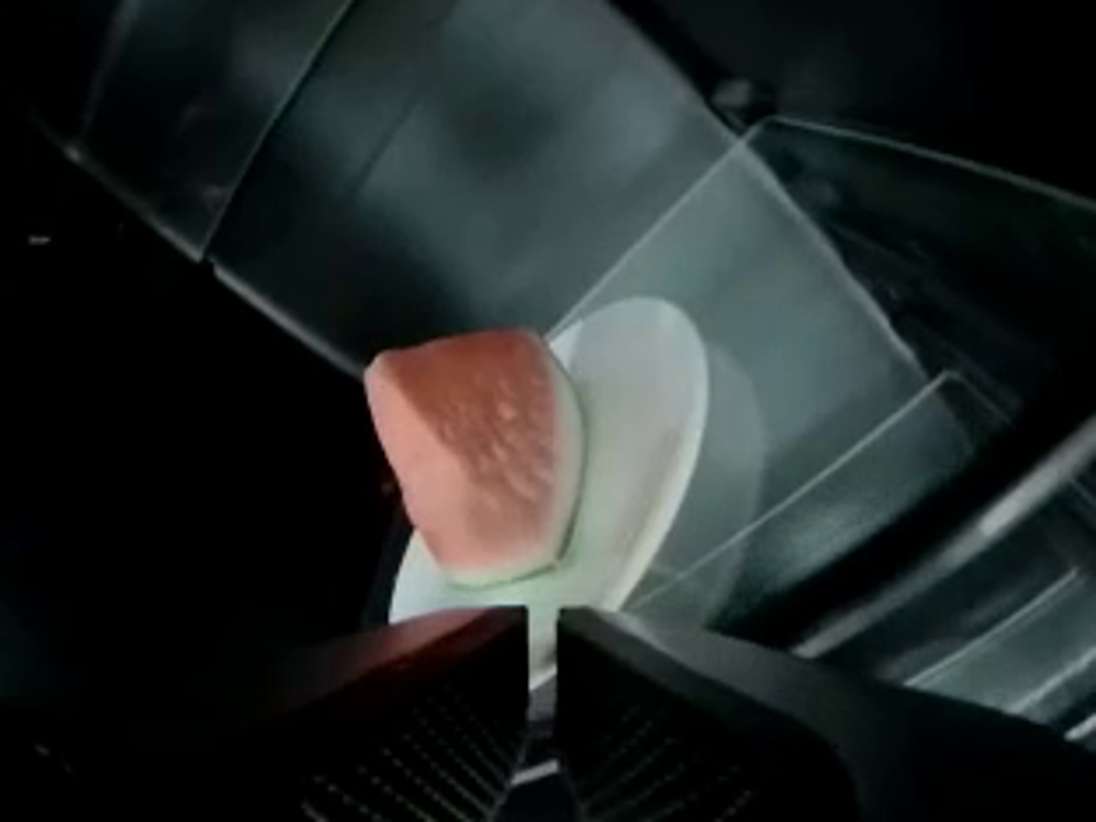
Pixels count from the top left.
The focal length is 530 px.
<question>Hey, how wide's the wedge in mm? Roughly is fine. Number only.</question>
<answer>55</answer>
